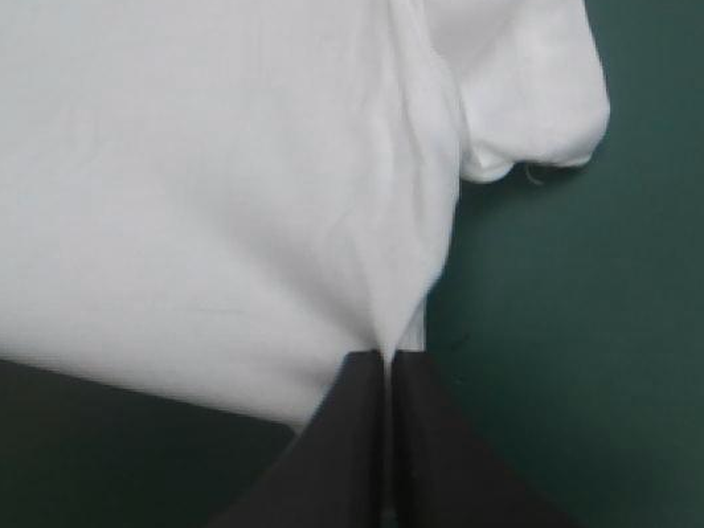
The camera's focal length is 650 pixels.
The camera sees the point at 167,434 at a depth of 19 cm.
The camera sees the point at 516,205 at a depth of 19 cm.
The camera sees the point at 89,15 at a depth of 21 cm.
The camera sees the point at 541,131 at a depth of 18 cm.
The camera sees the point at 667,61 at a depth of 19 cm.
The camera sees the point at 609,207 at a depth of 19 cm.
